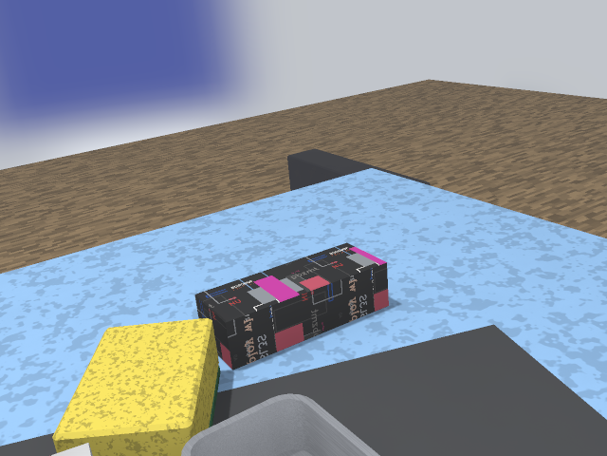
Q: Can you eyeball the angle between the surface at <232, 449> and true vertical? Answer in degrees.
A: 0 deg
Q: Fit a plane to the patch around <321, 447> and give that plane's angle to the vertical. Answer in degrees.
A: 0 deg
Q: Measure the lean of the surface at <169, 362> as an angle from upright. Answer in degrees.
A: 90 deg
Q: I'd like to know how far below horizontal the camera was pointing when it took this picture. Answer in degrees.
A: 21 deg
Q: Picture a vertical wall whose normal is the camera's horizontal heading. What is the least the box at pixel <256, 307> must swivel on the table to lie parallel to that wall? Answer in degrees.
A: 32 deg
